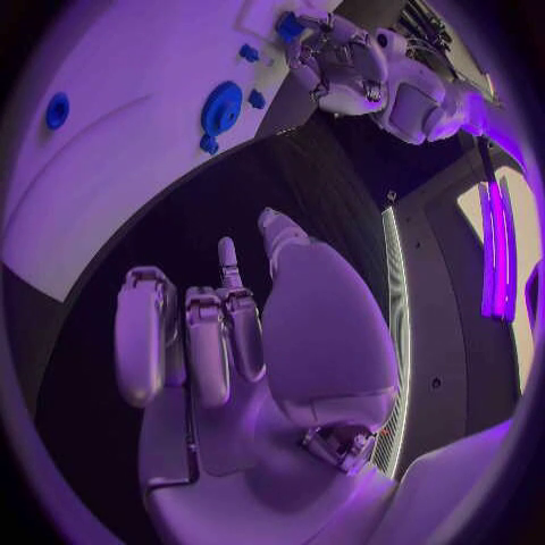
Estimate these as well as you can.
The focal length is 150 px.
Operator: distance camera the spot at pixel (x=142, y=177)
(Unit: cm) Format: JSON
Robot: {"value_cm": 11.7}
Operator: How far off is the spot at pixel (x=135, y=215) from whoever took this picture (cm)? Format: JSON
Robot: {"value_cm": 14.2}
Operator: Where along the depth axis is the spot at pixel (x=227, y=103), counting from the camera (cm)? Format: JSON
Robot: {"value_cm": 13.2}
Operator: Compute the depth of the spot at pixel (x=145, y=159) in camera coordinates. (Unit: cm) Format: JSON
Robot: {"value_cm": 10.5}
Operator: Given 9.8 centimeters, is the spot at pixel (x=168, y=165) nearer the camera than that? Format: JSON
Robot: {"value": false}
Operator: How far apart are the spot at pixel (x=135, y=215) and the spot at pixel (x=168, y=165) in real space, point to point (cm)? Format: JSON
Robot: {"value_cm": 6.5}
